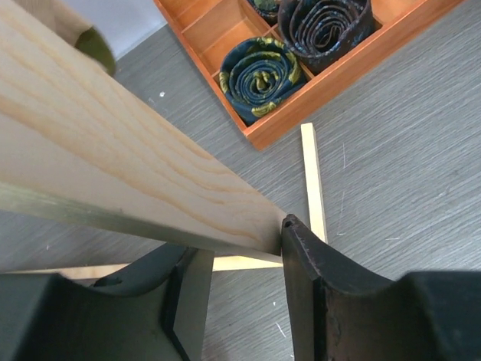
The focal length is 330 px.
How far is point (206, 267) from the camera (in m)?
0.122
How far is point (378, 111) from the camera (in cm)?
34.4
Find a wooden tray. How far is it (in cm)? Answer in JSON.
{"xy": [212, 19], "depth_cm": 41.4}
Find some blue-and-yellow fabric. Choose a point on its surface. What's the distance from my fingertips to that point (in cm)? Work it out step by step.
Where the fingertips would meet: pixel (245, 221), depth ≈ 14.9 cm
Blue-and-yellow fabric: pixel (262, 77), depth ≈ 35.2 cm
Ahead = object depth - fingertip depth = 35.2 - 14.9 = 20.3 cm
Right of the fingertips ≈ 1.3 cm
Down from the fingertips ≈ -12.9 cm
Straight-line distance = √(ahead² + right² + down²) = √(20.3² + 1.3² + (-12.9)²) = 24.1 cm
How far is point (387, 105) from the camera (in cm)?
34.2
